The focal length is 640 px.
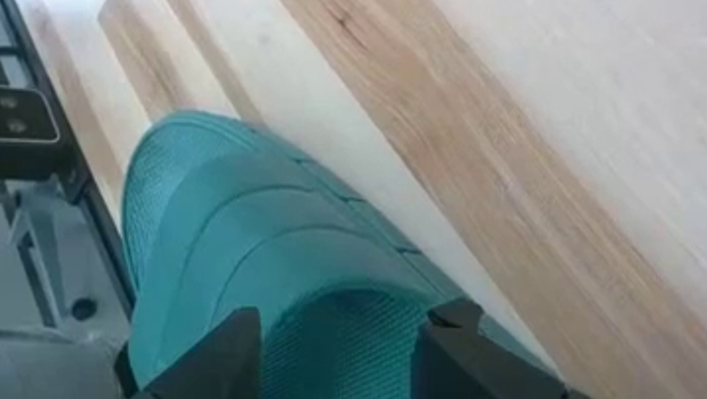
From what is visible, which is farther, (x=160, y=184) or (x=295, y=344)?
(x=160, y=184)

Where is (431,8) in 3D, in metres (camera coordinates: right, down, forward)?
(0.023, -0.059, 0.206)

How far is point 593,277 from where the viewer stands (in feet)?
0.57

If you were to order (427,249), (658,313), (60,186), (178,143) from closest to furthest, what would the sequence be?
1. (658,313)
2. (427,249)
3. (178,143)
4. (60,186)

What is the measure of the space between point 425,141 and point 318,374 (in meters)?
0.08

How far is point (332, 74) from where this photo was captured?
0.23m

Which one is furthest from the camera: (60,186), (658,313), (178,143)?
(60,186)

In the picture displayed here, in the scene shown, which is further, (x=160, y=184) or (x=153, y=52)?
(x=153, y=52)

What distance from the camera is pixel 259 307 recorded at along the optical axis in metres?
0.16

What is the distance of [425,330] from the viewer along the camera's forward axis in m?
0.10

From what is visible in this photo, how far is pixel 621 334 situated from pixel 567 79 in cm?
6.8

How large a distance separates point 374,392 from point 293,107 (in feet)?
0.36

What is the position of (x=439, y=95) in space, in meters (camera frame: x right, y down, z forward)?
(0.026, -0.032, 0.203)

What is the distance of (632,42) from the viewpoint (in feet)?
0.56

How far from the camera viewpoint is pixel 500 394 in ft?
0.25

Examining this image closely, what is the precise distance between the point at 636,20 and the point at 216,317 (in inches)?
5.15

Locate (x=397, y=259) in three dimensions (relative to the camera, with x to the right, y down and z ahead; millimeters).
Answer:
(12, 17, 182)

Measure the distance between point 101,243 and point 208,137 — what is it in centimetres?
12.8

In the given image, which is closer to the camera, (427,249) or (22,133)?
(427,249)

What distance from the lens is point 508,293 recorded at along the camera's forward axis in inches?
7.39

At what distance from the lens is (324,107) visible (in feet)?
0.76

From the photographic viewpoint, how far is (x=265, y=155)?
0.695 feet

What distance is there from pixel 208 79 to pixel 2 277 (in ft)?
6.87
